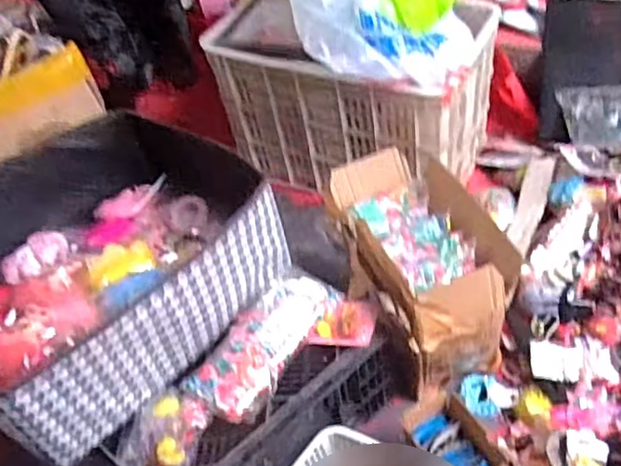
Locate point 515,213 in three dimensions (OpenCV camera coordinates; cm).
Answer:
(42.5, -3.9, 122.0)

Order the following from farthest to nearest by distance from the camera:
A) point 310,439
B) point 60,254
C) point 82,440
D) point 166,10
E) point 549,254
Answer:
point 166,10
point 549,254
point 60,254
point 310,439
point 82,440

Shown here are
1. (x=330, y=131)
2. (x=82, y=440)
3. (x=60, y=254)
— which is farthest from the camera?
(x=330, y=131)

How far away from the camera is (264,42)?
4.124 feet

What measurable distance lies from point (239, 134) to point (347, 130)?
0.273 metres

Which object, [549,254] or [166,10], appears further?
[166,10]

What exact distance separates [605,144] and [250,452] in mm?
982

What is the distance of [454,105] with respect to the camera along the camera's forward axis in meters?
1.152

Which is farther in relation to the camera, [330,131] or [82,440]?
[330,131]

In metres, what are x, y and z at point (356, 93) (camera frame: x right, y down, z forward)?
(0.097, -0.251, 1.188)

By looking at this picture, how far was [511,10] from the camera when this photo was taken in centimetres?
154.5

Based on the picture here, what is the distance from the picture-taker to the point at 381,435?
0.941 m

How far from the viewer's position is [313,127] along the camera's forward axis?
4.242ft

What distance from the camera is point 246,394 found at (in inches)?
30.59

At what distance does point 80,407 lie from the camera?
735 millimetres

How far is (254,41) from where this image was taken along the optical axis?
4.151ft

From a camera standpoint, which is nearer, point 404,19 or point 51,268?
point 51,268

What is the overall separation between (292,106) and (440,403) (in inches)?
26.61

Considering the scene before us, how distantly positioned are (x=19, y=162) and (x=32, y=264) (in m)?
0.141

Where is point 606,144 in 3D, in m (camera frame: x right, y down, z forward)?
(0.637, -0.191, 1.257)

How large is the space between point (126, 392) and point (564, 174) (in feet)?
2.895

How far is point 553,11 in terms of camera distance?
58.98 inches
